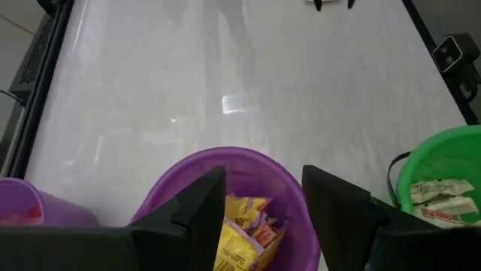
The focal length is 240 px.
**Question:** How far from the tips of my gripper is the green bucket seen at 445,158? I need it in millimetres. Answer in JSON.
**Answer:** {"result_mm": 246}

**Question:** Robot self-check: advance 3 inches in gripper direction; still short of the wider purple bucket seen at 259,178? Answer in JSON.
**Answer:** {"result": true}

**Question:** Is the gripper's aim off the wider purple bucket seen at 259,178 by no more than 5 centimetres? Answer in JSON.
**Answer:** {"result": false}

